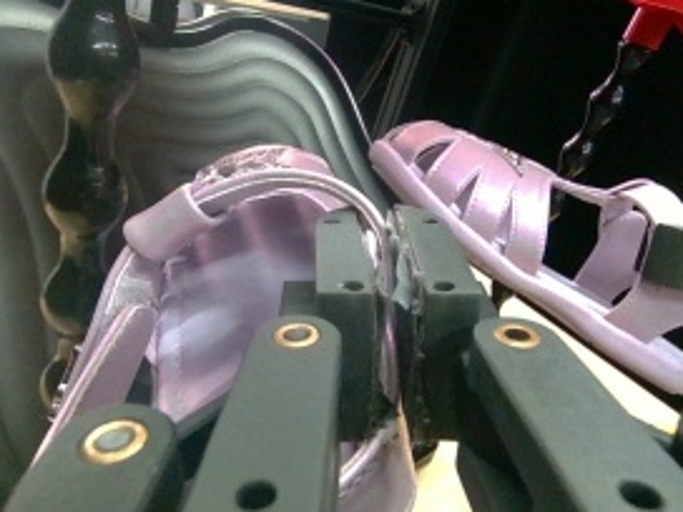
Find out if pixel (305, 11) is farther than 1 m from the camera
yes
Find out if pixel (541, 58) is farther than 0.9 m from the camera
yes
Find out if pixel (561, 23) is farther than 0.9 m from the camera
yes
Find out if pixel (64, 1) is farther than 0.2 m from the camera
yes
